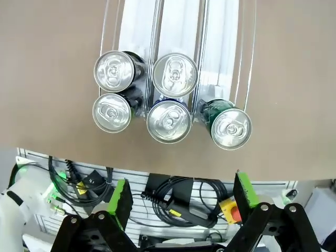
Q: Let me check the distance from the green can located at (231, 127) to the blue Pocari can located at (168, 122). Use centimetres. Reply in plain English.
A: The direct distance between the green can located at (231, 127) and the blue Pocari can located at (168, 122) works out to 7.5cm.
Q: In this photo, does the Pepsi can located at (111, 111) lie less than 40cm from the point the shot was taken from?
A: Yes
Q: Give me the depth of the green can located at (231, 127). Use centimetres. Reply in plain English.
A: The distance from the camera to the green can located at (231, 127) is 21.7cm.
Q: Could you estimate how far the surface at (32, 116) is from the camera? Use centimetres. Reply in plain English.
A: The camera is separated from the surface at (32, 116) by 36.7cm.
